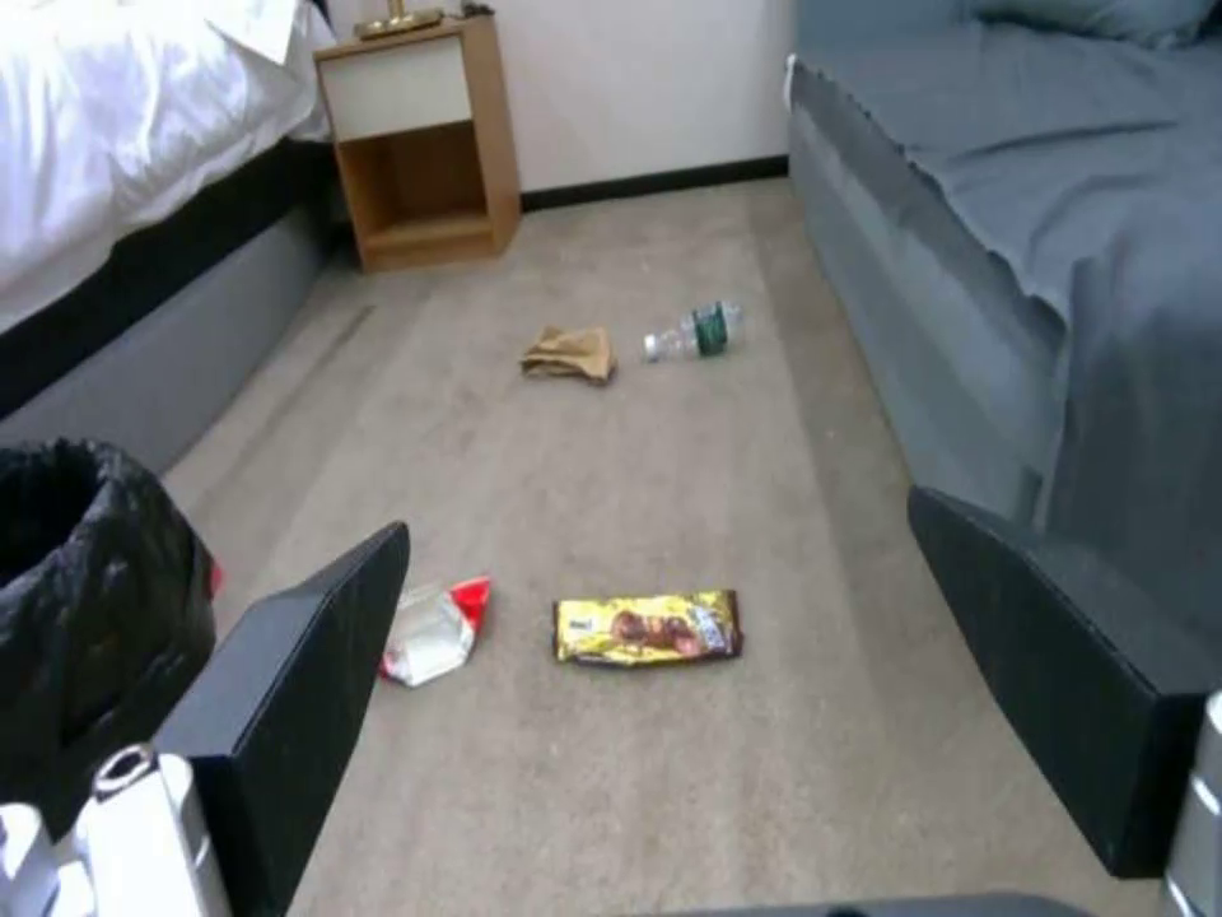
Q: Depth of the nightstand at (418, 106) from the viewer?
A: 156.9 cm
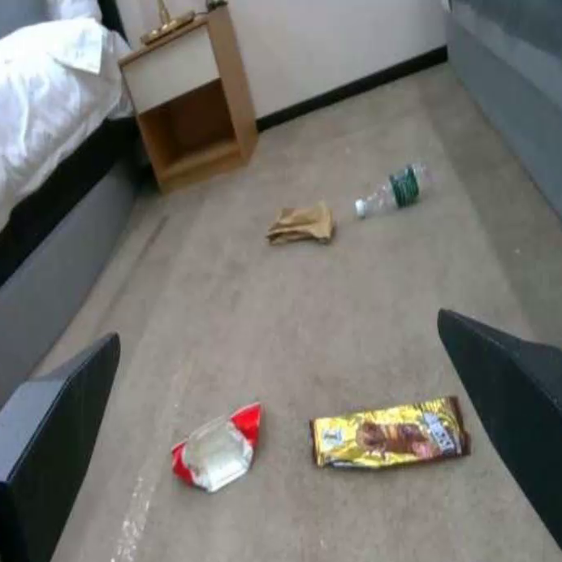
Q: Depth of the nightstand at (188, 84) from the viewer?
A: 152.5 cm
